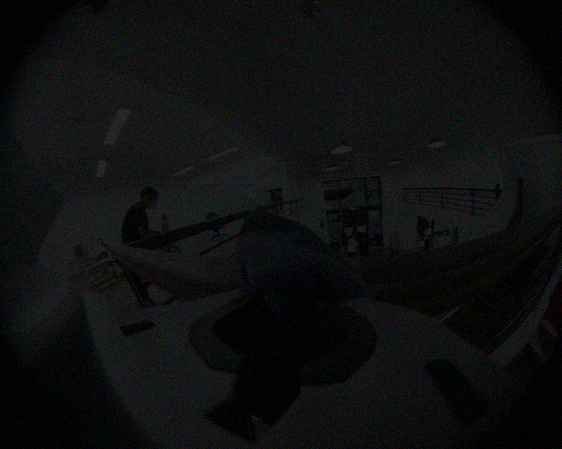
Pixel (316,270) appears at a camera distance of 9.3 centimetres.
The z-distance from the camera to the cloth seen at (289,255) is 9.4 centimetres.
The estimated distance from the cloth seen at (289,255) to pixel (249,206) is 568.6 centimetres.
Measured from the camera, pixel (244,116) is 151.9 centimetres away.
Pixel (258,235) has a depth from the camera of 10.7 centimetres.
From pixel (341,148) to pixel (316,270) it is 395.8 centimetres.
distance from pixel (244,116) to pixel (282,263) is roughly 212.2 centimetres
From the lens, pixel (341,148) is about 312.5 centimetres away.
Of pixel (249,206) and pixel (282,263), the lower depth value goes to pixel (282,263).
